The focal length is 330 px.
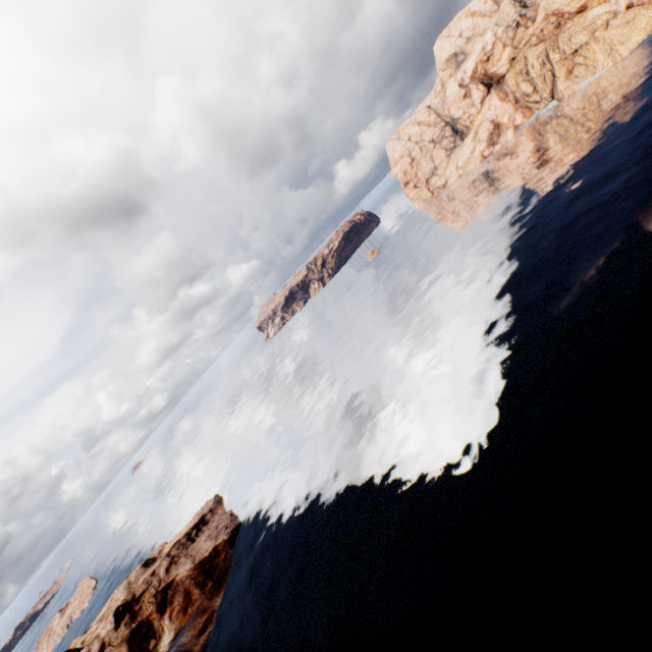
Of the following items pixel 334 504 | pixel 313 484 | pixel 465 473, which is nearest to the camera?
pixel 465 473

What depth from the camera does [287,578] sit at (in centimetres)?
4244

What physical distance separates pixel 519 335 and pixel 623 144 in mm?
40678

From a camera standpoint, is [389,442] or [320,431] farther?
[320,431]

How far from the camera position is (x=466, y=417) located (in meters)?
38.3

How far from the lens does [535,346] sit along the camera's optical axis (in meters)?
37.7

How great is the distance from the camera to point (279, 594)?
136ft

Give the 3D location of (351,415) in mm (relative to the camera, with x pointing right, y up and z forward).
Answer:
(4707, -16150, 59062)

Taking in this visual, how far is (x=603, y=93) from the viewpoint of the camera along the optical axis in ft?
240

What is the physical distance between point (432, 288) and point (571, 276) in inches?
1187

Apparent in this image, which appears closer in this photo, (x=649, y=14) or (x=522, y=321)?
(x=522, y=321)

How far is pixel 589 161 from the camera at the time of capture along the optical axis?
57.2 m

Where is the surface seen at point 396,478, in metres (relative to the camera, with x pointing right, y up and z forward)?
(8.69, -18.69, 40.00)

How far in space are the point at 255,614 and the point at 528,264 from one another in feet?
204

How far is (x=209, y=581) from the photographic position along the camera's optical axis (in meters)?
55.8

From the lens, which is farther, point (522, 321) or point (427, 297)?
point (427, 297)

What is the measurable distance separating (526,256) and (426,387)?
26726mm

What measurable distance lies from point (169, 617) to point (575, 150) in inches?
4414

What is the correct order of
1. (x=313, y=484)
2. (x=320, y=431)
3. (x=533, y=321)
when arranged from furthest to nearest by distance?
(x=320, y=431), (x=313, y=484), (x=533, y=321)

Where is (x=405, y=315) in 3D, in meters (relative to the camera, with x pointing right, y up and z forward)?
(17.48, 2.34, 71.25)

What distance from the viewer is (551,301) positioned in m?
40.8

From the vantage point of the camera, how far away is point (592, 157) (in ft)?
188

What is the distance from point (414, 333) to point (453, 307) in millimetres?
8837
